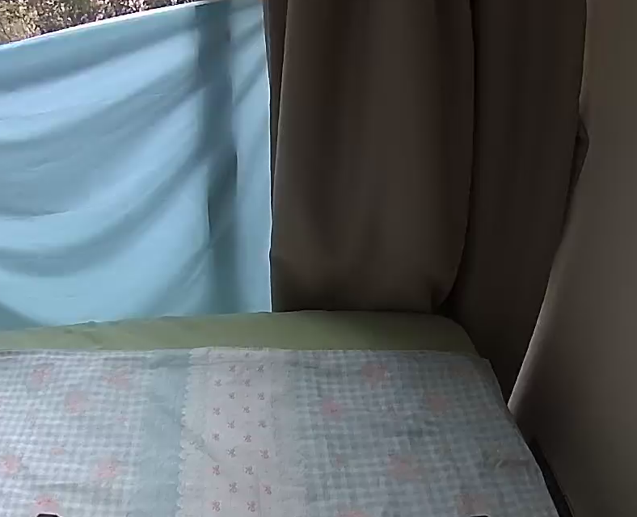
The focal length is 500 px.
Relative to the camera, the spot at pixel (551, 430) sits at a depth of 89.0 centimetres.
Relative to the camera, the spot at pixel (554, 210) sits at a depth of 88.0 centimetres.
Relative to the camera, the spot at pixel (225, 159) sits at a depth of 106.9 centimetres.
